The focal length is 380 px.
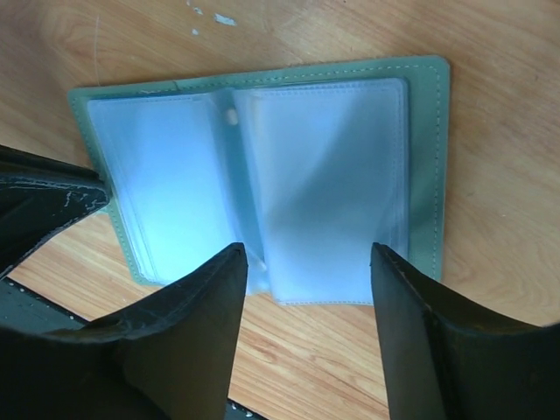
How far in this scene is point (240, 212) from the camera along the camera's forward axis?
0.168m

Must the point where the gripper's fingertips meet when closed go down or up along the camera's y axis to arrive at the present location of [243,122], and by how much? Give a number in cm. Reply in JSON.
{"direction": "up", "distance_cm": 5.0}

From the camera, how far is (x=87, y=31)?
15.7 cm

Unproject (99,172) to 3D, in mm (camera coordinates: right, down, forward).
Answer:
(-85, -18, 183)

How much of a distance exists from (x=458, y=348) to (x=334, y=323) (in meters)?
0.138

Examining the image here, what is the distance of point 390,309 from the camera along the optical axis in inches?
4.08

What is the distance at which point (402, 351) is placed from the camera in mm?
91

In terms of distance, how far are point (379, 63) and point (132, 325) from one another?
10.8cm

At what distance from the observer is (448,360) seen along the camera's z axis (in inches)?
2.38

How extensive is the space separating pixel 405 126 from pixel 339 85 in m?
0.027

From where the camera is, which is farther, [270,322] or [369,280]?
[270,322]

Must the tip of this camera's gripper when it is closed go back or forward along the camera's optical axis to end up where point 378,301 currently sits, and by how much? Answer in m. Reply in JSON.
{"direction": "back", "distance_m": 0.027}

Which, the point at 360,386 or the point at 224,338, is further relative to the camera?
the point at 360,386

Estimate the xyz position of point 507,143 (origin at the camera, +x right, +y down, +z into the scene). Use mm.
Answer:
(80, -23, 125)

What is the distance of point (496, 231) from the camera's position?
140 mm

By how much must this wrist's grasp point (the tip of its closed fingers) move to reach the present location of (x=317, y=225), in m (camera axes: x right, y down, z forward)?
(0.005, -0.010, 0.006)

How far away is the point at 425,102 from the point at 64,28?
148 millimetres

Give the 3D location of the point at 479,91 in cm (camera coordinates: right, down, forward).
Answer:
(6.7, -4.0, 12.0)

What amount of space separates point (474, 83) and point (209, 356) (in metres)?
0.117

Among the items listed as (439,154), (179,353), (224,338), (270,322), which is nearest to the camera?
(179,353)

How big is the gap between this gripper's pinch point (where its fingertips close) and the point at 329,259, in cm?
1.8

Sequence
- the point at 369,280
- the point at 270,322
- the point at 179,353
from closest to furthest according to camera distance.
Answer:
the point at 179,353 → the point at 369,280 → the point at 270,322

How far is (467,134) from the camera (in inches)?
5.02

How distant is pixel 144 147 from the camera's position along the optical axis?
16.7cm

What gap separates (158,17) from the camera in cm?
14.4

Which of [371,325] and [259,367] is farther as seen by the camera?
[259,367]

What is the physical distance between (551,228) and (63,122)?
0.706ft
